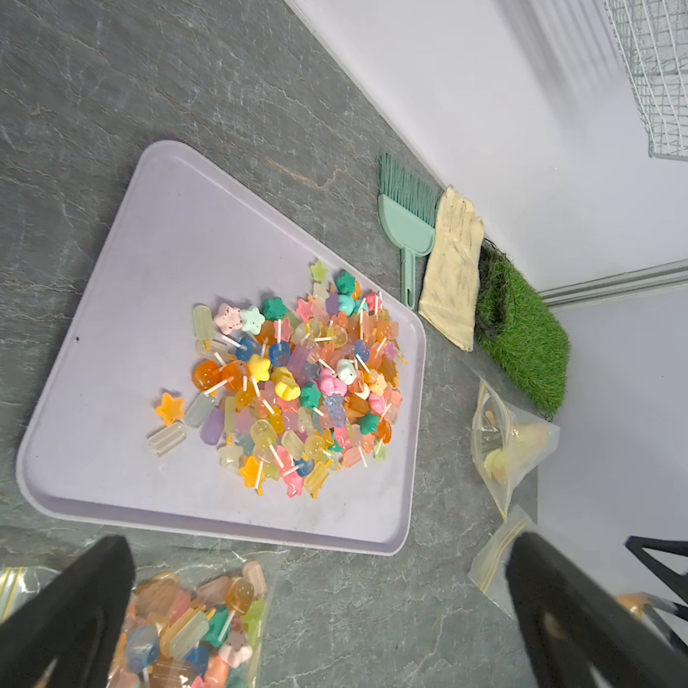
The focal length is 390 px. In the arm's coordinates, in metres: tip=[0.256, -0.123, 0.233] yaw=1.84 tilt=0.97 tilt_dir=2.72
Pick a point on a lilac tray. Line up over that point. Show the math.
Lilac tray: pixel (201, 245)
Where the gripper would land: (83, 480)
Offset right in the image ≈ 0.068 m
Offset up in the image ≈ 0.172 m
Image right, in the arm's axes = (cos(yaw), sin(yaw)) = (cos(1.84), sin(1.84)) = (-0.266, 0.964)
Image up, in the arm's axes = (-sin(yaw), cos(yaw)) = (-0.964, -0.266)
Move = offset right · image right + offset up · image up = 0.068 · (-0.266, 0.964) + 0.172 · (-0.964, -0.266) = (-0.184, 0.020) m
Target = tip + move = (0.256, -0.123) + (-0.184, 0.020) = (0.072, -0.103) m
Distance to move = √((-0.184)² + 0.020²) = 0.185 m
Lined up before moving (within 0.02 m)? 0.185 ≥ 0.02, so no
